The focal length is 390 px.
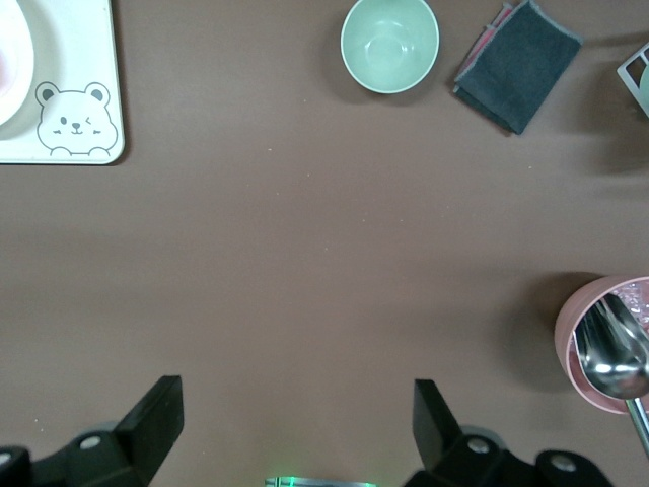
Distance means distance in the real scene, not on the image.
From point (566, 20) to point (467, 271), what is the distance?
0.362 metres

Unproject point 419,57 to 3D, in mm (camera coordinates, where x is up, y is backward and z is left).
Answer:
(243, -505, -119)

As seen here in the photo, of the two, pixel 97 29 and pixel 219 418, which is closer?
pixel 97 29

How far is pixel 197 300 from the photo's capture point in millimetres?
611

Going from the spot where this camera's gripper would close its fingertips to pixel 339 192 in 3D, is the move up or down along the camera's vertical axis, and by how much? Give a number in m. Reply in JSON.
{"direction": "up", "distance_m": 0.136}

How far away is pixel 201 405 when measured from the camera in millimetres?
649

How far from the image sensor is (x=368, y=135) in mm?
553

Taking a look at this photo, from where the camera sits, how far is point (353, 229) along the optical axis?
0.583 metres

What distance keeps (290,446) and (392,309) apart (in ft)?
0.975

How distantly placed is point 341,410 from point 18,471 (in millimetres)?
598

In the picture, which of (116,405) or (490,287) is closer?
(490,287)

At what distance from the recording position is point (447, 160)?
0.559m

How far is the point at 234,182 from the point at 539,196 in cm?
44.4

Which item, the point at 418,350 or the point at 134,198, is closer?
the point at 134,198

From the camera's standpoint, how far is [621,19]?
515 millimetres

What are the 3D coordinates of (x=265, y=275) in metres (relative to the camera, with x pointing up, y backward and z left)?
(-0.046, -0.600, 0.094)

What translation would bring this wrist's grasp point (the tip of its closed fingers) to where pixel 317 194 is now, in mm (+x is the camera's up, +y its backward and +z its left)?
(134, -409, 3)

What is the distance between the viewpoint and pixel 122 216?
58.4 cm

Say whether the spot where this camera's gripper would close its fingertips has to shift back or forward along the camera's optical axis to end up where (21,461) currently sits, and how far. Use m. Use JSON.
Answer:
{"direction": "back", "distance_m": 0.062}

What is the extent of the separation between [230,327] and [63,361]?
28.5cm

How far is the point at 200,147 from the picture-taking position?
56.2 cm

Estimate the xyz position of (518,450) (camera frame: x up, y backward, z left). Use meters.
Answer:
(-0.347, -0.655, -0.323)

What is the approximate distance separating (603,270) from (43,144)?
0.847 metres

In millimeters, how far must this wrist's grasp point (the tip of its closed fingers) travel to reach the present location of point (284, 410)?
532

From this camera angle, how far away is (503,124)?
534 mm
